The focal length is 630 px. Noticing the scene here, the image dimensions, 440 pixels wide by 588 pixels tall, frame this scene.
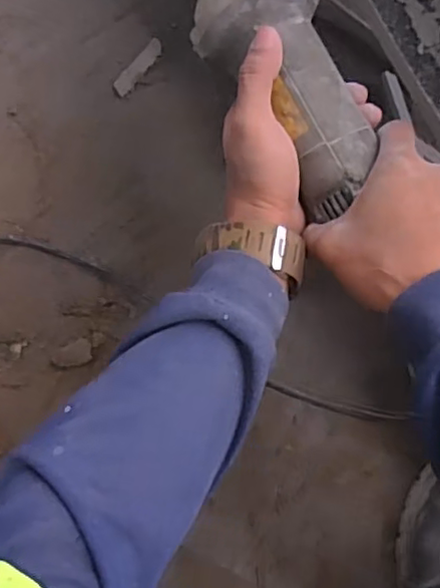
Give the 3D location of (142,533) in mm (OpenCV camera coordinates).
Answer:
(-36, 112, 303)

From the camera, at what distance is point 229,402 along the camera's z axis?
34.4 cm

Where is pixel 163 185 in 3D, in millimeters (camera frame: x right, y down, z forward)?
(-57, -112, 639)

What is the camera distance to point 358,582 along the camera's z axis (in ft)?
2.087

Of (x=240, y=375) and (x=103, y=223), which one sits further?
(x=103, y=223)

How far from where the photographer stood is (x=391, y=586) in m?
0.637

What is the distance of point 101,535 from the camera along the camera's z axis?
0.289 m

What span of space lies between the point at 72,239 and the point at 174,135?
14.8cm

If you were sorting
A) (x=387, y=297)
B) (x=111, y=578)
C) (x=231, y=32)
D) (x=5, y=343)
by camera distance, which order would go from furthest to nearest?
1. (x=5, y=343)
2. (x=231, y=32)
3. (x=387, y=297)
4. (x=111, y=578)

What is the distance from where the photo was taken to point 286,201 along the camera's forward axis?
0.376 m

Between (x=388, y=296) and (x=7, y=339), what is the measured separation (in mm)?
411

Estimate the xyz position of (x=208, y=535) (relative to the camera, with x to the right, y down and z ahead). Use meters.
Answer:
(-0.011, 0.235, 0.631)

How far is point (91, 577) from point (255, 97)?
0.853ft

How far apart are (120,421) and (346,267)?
5.71 inches

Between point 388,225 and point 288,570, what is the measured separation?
0.428m

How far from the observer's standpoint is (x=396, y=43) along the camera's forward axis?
1.327 ft

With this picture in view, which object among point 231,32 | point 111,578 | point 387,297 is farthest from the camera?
point 231,32

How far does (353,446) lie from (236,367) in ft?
1.123

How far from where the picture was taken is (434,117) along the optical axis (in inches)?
16.15

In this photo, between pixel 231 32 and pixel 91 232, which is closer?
pixel 231 32

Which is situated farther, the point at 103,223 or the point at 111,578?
the point at 103,223

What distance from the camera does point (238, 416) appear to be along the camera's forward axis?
0.351 metres

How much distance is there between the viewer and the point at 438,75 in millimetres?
409
